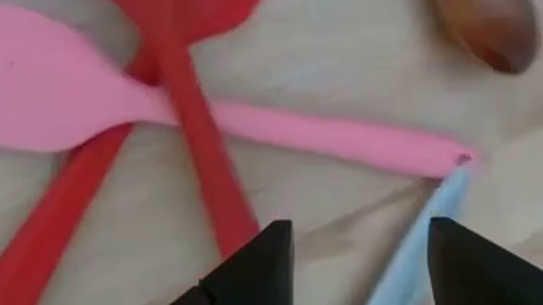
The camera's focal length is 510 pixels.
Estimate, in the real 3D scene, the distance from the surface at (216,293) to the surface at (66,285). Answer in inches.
about 4.4 in
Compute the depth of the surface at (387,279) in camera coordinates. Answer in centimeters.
about 19.8 cm
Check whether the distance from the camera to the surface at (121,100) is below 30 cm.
yep
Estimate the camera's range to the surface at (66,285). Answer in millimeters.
about 166 mm
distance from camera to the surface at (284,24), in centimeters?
about 17.8 cm
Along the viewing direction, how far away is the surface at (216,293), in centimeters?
about 7.3 cm
